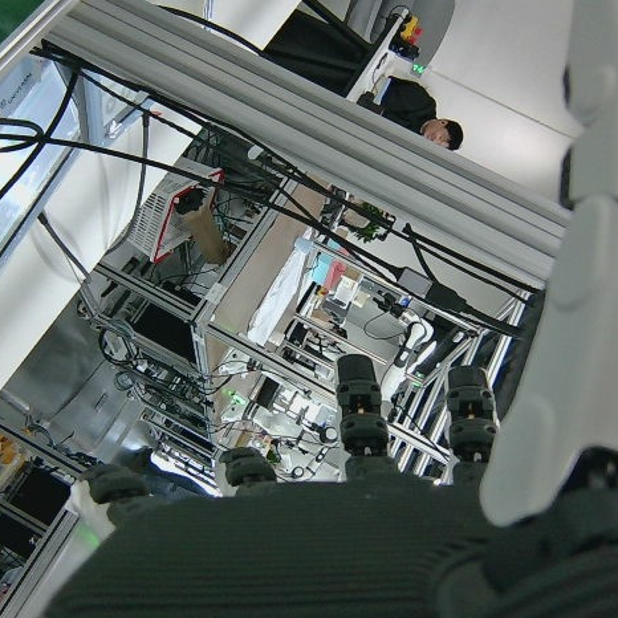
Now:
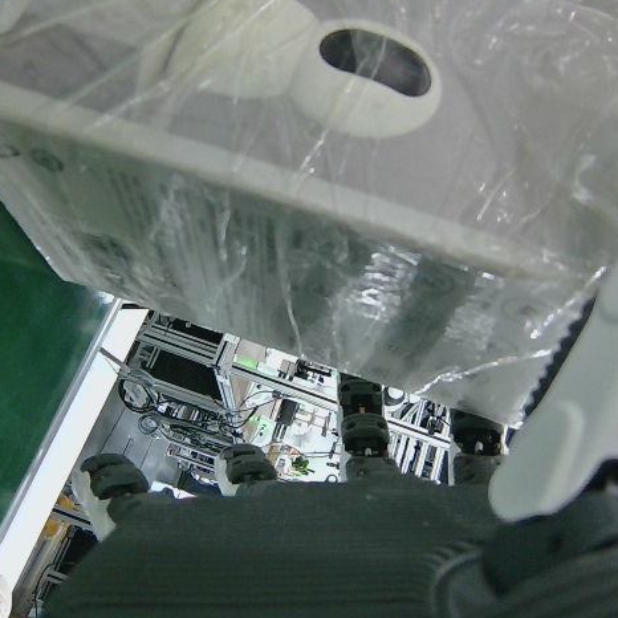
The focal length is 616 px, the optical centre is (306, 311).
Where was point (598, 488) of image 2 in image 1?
on the gripper
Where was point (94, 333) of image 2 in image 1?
out of view
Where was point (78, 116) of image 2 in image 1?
out of view
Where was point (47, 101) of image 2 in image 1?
out of view
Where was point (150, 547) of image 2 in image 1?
on the gripper
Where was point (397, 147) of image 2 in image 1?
out of view
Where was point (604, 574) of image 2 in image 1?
on the gripper
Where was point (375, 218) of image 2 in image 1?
out of view
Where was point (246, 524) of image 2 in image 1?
on the gripper
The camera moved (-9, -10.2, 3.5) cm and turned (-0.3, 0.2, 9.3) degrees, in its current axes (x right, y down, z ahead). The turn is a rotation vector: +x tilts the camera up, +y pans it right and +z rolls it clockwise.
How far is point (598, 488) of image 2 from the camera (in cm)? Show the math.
In image 1: it moves with the camera, so can't triangulate
Estimated depth ≈ 8.0 cm
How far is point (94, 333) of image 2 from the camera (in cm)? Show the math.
In image 1: out of view, so can't triangulate
Estimated depth ≈ 26.2 cm
